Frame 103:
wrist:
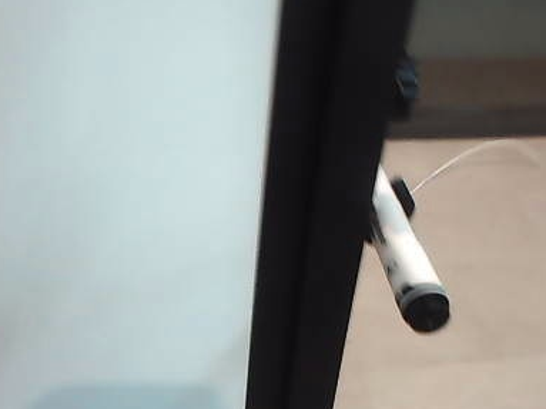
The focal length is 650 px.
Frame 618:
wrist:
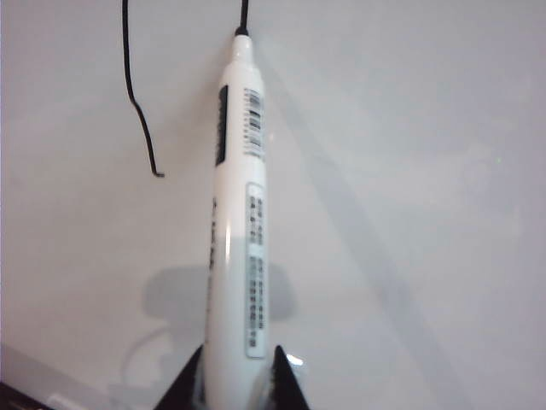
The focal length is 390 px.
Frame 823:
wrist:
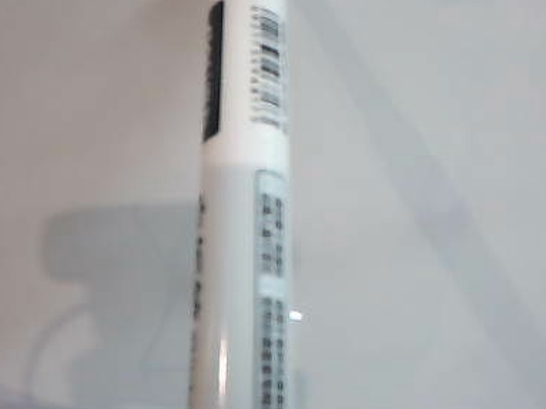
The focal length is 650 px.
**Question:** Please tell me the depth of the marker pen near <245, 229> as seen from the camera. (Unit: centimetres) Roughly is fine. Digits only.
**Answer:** 10

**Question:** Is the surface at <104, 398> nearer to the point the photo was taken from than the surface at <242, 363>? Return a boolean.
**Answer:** False

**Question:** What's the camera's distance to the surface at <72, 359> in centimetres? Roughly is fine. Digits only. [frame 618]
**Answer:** 35

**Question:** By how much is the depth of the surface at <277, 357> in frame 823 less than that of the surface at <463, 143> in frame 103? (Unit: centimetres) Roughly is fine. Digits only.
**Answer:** 196

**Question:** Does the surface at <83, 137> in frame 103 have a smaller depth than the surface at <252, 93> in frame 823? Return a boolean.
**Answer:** False

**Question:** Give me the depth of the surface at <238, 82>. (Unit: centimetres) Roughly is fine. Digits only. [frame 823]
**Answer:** 12

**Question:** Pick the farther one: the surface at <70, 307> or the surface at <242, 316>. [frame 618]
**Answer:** surface at <70, 307>

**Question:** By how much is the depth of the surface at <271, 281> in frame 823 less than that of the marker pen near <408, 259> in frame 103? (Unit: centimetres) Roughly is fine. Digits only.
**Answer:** 10

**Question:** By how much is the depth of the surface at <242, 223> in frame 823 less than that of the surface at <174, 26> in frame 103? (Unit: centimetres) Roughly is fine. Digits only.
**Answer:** 9

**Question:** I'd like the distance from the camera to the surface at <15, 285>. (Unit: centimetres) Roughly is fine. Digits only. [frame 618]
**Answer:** 35

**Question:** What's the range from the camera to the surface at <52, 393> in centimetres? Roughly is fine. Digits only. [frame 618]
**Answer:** 38

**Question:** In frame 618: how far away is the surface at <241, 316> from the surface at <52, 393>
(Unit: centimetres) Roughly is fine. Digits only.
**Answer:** 39

